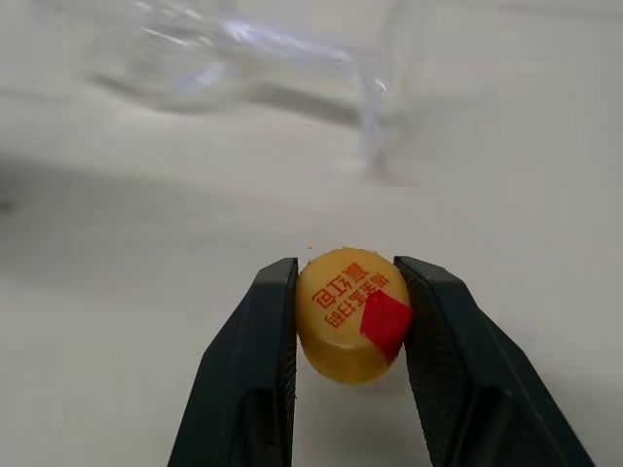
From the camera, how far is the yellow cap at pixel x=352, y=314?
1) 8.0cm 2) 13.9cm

1

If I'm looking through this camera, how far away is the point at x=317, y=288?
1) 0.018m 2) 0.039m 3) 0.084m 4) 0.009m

3

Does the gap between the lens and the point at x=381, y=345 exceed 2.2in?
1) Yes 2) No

1

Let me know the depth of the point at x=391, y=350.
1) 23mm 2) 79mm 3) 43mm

2

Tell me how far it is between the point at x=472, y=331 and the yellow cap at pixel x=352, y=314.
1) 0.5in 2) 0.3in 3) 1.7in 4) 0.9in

4

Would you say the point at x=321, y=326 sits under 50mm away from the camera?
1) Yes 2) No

2

